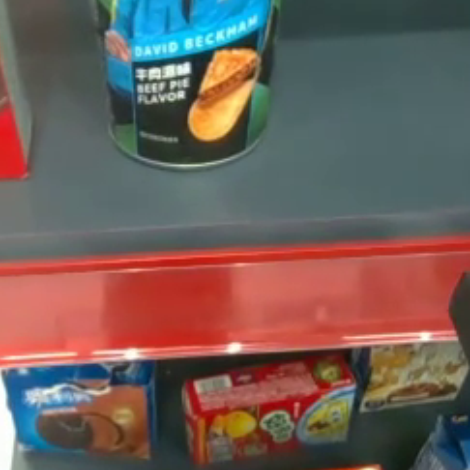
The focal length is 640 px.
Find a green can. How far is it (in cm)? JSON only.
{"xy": [186, 18], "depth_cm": 20.4}
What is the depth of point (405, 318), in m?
0.23
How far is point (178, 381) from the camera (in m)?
0.58
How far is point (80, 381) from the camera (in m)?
0.53
